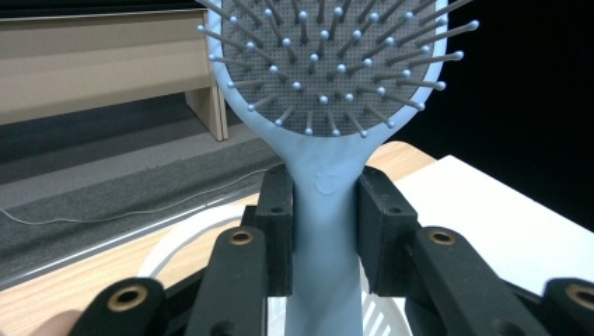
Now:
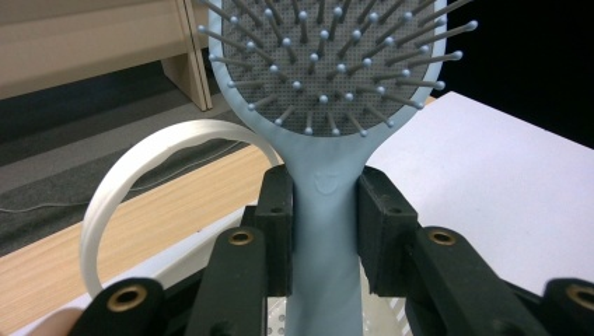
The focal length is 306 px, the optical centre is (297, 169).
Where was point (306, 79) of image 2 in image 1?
moved
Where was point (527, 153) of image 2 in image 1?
[514, 222]
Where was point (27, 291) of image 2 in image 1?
[53, 313]
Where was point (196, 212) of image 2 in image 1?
[206, 252]
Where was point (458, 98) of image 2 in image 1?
[455, 162]
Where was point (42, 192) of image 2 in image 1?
[59, 207]
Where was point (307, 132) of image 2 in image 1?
moved
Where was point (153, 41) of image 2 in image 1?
[180, 74]
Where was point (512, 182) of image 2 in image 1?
[496, 250]
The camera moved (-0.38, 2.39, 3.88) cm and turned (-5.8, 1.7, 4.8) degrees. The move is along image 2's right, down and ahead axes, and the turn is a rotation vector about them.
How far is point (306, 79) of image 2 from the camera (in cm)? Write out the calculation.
In image 1: it moved, so can't triangulate
Depth: about 8.5 cm
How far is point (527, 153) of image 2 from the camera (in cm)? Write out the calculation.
In image 1: (514, 222)
Lens distortion: small
Without the rotation = (514, 222) rotated by (5.8, -1.7, -4.8) degrees = (501, 172)
Parallax in x = 501 - 527 = -26 px
Pixels from centre = 501 - 297 = 204 px
Depth = (focal length * move right - pixels from centre * move ahead) / parallax = (306 * (-0.38) - 204 * 3.88) / (-26) = (-116.28 - 791.52) / (-26) = -907.8 / (-26) = 34.9 cm
